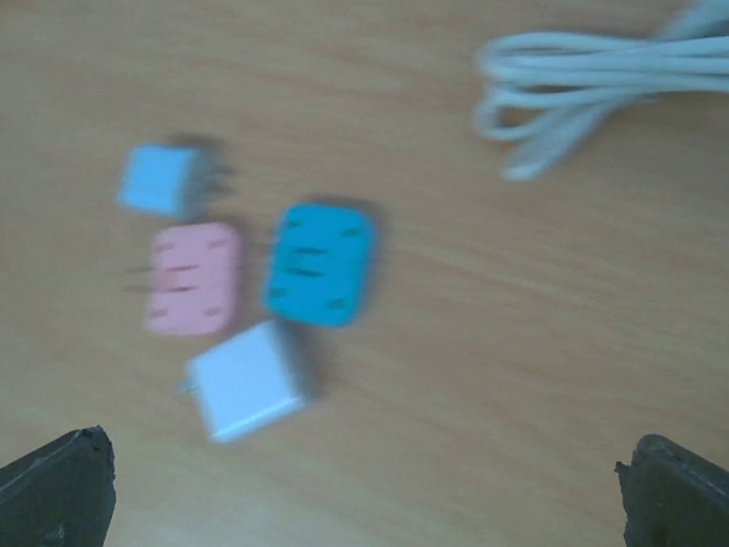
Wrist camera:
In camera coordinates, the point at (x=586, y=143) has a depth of 29.0 cm.
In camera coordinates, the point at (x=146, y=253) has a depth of 35.3 cm.
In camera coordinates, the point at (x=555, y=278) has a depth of 28.1 cm.
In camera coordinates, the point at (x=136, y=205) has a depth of 33.4 cm.
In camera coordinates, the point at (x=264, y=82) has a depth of 35.5 cm.
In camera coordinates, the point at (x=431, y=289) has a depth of 29.8 cm.
